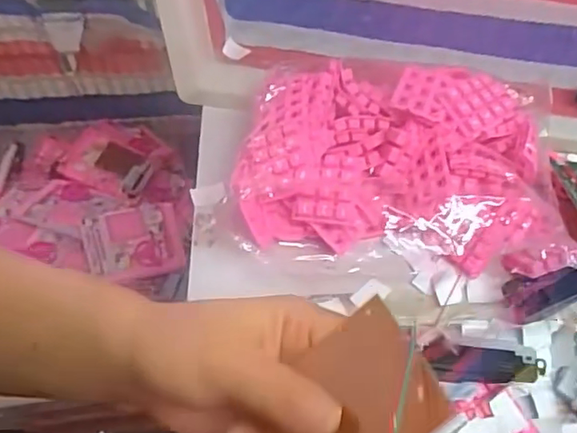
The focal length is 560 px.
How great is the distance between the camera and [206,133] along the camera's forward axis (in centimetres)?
59.5

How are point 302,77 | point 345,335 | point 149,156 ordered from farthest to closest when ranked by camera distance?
1. point 149,156
2. point 302,77
3. point 345,335

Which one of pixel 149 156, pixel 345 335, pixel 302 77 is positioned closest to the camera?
pixel 345 335

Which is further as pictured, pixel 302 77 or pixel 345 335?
pixel 302 77

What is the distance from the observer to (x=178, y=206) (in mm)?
1249

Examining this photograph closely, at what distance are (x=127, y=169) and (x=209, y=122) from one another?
69.0cm

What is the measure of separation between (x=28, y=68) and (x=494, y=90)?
3.577 ft

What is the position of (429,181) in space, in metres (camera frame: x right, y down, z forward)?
(0.117, -0.029, 0.447)

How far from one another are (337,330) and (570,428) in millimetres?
270

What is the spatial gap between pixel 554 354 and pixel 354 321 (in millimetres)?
269

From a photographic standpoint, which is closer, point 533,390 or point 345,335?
point 345,335

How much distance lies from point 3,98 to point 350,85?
1.117 m

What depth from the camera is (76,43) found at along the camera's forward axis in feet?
4.103

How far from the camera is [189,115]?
4.651 feet

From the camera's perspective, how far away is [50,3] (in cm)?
117.6

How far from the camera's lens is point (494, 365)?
38.8cm

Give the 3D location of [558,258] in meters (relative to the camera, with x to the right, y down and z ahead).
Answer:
(0.224, 0.035, 0.432)

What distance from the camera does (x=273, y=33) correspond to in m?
0.607

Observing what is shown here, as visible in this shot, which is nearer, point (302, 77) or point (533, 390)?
point (533, 390)

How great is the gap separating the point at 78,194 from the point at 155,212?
16.7 centimetres

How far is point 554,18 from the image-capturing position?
62.6cm

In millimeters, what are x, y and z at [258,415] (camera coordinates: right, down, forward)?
(-11, 79, 220)

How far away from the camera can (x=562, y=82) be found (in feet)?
1.865
